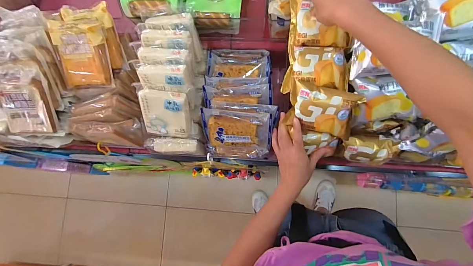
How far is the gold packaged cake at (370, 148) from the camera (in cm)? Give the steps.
Edges: (343, 145), (398, 149)
Physical size ~ 11.4 cm
Apparent size = sqrt((398 - 343)**2 + (149 - 145)**2) = 55 px
Focal length ~ 250 px
Depth = focal length * physical size / apparent size = 250 * 11.4 / 55 = 51.8 cm
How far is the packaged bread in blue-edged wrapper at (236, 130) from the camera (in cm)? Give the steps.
Edges: (203, 131), (270, 137)
Physical size ~ 15.6 cm
Apparent size = sqrt((270 - 203)**2 + (137 - 131)**2) = 67 px
Depth = focal length * physical size / apparent size = 250 * 15.6 / 67 = 58.2 cm
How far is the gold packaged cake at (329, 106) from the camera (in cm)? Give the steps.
Edges: (292, 83), (365, 101)
Physical size ~ 14.1 cm
Apparent size = sqrt((365 - 292)**2 + (101 - 83)**2) = 75 px
Depth = focal length * physical size / apparent size = 250 * 14.1 / 75 = 47.0 cm
